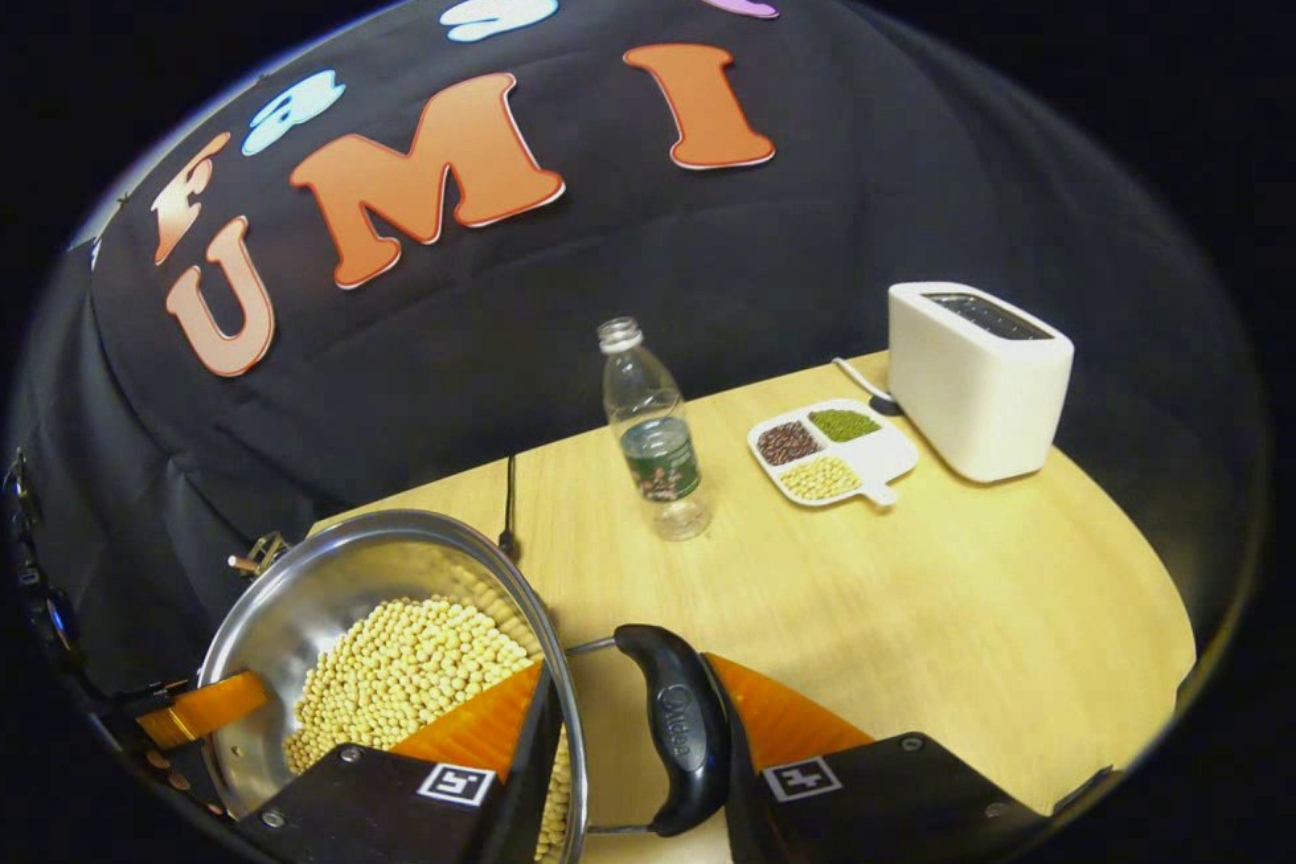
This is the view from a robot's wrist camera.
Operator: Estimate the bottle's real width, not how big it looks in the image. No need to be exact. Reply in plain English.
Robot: Edge to edge, the bottle spans 5 cm.
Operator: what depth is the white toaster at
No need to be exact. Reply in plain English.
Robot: The camera is separated from the white toaster by 26 cm.
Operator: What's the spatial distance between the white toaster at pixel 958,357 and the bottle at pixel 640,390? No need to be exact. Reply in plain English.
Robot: The distance of the white toaster at pixel 958,357 from the bottle at pixel 640,390 is about 27 cm.
